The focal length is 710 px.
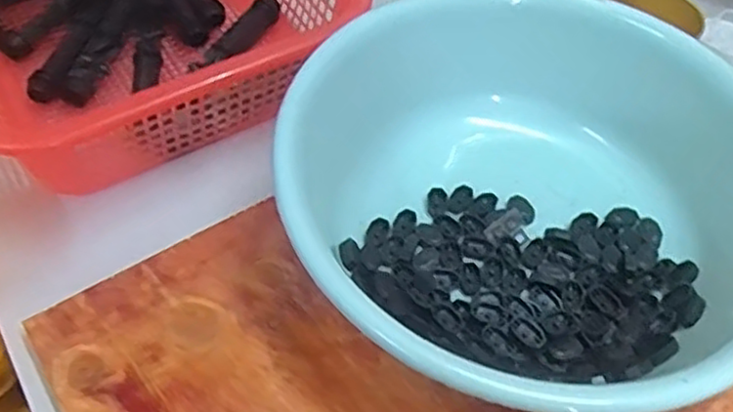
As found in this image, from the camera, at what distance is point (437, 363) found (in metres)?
0.34

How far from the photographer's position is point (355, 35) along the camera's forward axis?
45.5 cm

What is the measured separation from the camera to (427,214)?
49.5 cm

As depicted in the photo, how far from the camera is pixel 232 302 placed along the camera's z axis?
451mm

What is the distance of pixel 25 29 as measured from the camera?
0.58 meters

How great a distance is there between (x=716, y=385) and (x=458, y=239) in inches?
7.22

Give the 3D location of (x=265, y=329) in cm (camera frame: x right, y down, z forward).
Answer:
(-6.4, 7.8, 44.4)

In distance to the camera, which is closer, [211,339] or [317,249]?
[317,249]

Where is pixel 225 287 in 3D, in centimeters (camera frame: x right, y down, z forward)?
(-9.2, 5.3, 45.7)

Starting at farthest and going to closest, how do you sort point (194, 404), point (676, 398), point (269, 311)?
point (269, 311) > point (194, 404) > point (676, 398)

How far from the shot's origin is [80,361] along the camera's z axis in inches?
16.45

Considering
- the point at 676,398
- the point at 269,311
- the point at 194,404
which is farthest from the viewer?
the point at 269,311

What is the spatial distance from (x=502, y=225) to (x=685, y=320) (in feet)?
0.41

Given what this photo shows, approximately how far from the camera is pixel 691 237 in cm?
45.9

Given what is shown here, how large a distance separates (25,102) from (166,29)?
0.12m

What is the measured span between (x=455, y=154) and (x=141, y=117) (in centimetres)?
21.7

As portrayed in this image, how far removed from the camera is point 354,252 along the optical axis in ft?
1.50

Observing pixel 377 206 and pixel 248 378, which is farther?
pixel 377 206

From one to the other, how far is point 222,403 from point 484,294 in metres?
0.17

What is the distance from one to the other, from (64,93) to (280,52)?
18.9 cm

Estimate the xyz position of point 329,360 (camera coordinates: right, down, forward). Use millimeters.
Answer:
(-23, 95, 431)

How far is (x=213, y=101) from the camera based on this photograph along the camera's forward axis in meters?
0.50

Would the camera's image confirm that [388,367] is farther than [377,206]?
No
